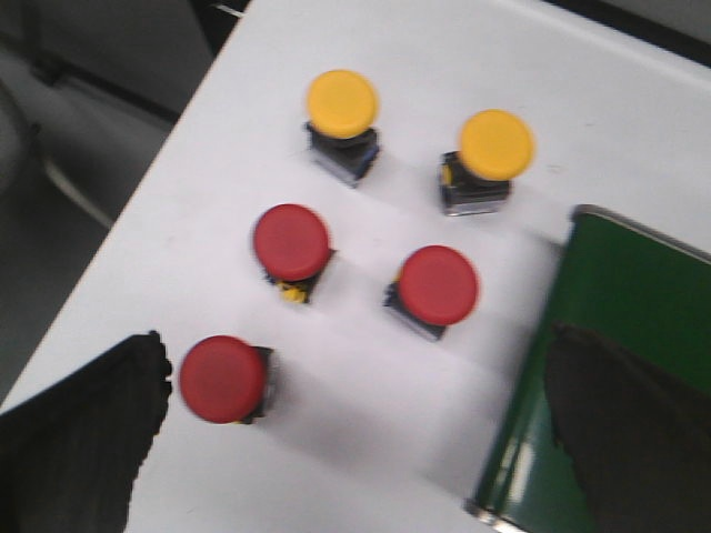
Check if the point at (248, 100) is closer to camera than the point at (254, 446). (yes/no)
No.
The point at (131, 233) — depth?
33.4 cm.
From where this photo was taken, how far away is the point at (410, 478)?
30.0 cm.
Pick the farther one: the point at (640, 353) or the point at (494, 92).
The point at (494, 92).
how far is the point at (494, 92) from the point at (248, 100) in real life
16.4 cm.
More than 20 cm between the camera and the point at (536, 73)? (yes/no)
Yes.
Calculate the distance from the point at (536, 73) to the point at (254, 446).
29.6 cm.
